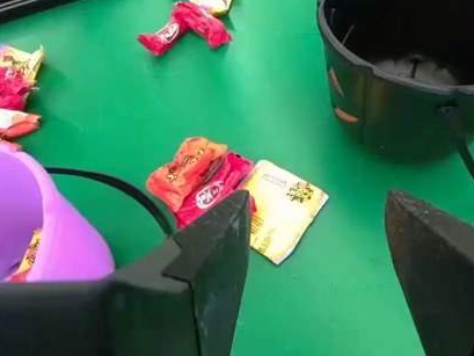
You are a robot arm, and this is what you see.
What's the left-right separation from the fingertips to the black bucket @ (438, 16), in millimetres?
Right 145mm
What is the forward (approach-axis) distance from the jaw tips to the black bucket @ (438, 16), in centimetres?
29.7cm
